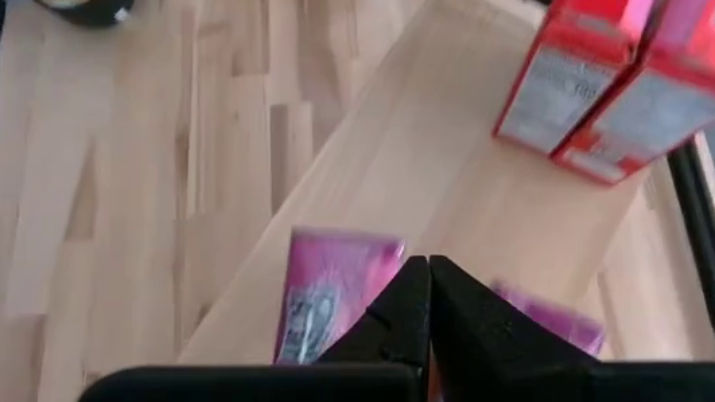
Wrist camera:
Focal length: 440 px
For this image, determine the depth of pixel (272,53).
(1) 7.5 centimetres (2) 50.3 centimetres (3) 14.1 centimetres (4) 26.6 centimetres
2
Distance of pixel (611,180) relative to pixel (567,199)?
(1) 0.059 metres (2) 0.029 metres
2
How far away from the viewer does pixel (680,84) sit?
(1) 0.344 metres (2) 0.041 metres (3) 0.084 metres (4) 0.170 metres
4
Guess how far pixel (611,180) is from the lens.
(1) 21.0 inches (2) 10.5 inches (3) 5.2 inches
2
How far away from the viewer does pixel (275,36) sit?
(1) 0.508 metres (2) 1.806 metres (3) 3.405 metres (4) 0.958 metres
1
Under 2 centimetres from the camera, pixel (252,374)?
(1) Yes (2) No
2
